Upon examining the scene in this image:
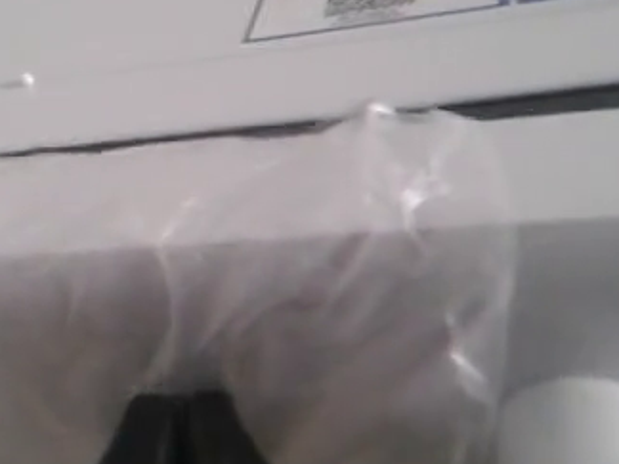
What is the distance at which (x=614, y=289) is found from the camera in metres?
0.107

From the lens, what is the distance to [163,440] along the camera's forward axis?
0.100 m

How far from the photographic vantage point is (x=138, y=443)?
9.8 cm

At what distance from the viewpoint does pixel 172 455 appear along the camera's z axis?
0.327 ft

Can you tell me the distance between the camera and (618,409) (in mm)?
111

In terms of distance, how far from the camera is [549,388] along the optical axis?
113 millimetres
